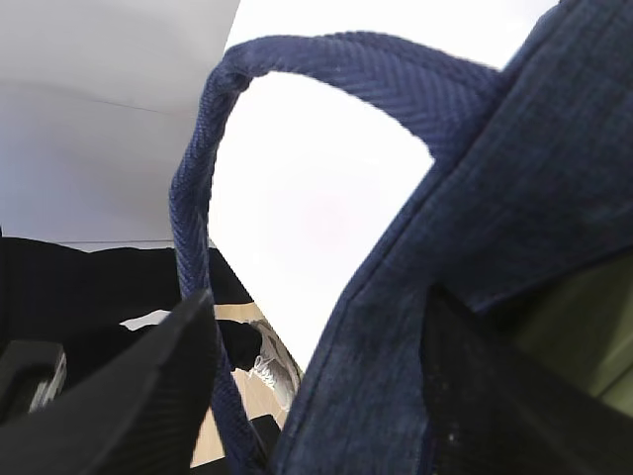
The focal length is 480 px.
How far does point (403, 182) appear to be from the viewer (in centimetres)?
37.6

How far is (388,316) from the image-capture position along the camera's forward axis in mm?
115

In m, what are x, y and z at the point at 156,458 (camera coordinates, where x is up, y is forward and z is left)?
(-0.038, 0.079, 0.026)

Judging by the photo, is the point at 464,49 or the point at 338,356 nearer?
the point at 338,356

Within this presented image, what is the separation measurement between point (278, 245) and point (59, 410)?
42.4cm

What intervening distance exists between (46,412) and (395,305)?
0.072m

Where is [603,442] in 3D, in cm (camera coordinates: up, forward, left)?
(-2.8, 6.1, -3.6)

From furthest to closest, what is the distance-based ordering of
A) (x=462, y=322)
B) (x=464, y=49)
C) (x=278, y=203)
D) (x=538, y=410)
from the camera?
(x=278, y=203), (x=464, y=49), (x=462, y=322), (x=538, y=410)

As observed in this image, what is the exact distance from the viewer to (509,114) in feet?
0.284

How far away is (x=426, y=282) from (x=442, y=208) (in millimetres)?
24

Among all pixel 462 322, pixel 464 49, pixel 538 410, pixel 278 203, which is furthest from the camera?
pixel 278 203

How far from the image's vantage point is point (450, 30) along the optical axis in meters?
0.344

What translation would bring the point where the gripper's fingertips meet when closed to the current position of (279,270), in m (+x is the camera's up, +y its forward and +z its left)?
(-0.026, 0.371, 0.039)

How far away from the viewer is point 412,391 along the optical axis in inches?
5.16

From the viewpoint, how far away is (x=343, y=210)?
1.390ft

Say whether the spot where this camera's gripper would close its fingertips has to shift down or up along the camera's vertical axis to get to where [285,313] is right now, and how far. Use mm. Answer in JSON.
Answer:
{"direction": "down", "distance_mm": 68}

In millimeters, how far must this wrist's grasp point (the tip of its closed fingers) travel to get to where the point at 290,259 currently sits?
360

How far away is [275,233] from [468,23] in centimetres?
26.5

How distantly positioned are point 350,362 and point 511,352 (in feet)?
0.141

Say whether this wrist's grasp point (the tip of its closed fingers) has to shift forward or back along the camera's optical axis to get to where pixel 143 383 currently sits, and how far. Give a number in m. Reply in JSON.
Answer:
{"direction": "back", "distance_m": 0.044}

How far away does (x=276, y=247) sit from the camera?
1.630ft

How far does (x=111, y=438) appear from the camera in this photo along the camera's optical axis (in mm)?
63

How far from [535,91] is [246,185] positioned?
0.468 meters

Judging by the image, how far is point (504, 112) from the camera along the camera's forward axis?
0.285 feet

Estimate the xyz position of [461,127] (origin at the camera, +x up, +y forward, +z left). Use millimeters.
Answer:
(17, 88, -26)

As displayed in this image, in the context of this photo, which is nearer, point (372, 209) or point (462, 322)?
point (462, 322)
